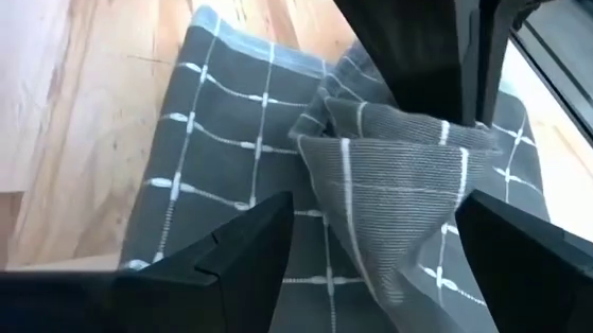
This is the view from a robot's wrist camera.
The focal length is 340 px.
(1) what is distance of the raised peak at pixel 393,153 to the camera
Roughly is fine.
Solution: 4 inches
